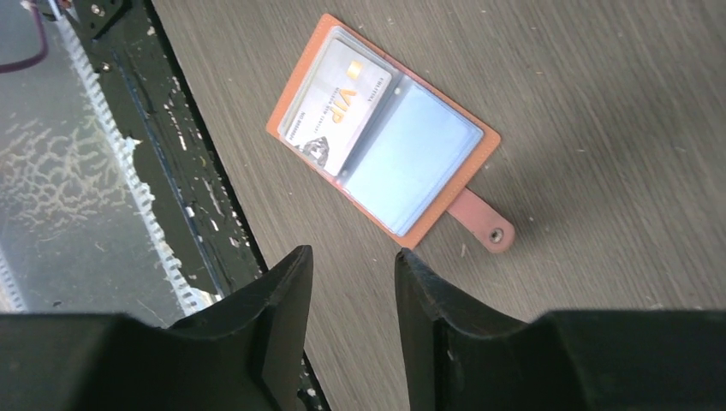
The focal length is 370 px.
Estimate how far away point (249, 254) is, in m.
0.354
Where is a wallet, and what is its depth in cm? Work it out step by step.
Location: (391, 141)
Endpoints: (360, 209), (442, 94)
Size in pixels = sqrt((442 - 360)**2 + (209 - 94)**2) = 141 px
Real size ~ 10.1 cm
Depth = focal length * real size / size in pixels = 370 * 10.1 / 141 = 26.5 cm
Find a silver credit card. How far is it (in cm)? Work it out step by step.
Location: (348, 83)
Endpoints: (306, 156), (363, 56)
Size in pixels = sqrt((363 - 306)**2 + (156 - 56)**2) = 115 px
Real size ~ 8.5 cm
Depth = focal length * real size / size in pixels = 370 * 8.5 / 115 = 27.3 cm
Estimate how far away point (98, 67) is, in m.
0.391
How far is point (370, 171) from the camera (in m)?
0.276
